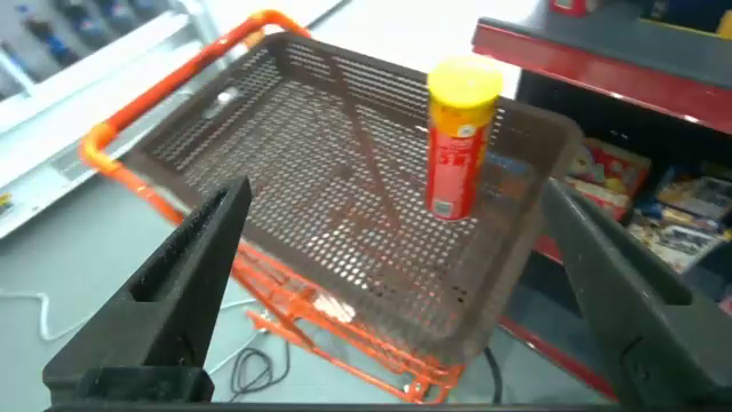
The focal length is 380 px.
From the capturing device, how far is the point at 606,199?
26.58 inches
